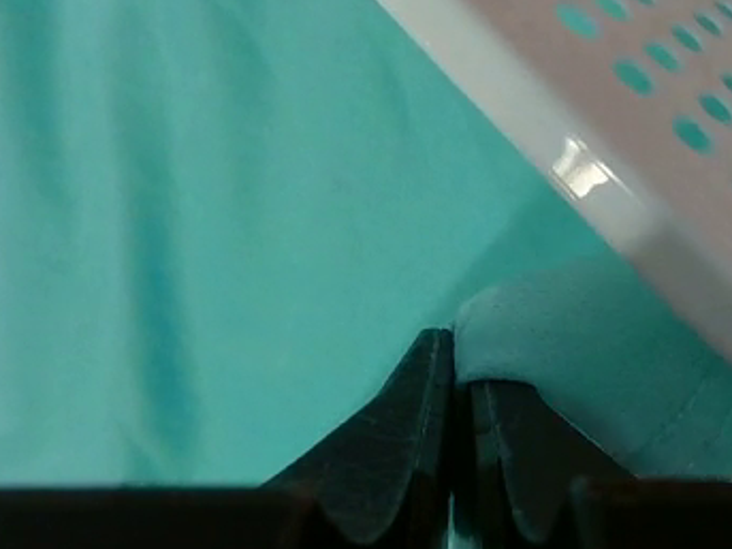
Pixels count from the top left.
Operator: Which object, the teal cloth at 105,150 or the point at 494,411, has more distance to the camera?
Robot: teal cloth at 105,150
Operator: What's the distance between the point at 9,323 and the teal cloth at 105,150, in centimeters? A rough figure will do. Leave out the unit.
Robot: 9
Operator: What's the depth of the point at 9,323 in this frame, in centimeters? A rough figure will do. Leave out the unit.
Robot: 33
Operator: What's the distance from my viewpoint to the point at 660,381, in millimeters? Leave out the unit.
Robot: 131
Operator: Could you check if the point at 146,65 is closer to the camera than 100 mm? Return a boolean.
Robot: false
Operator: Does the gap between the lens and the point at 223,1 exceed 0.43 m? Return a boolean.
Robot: false
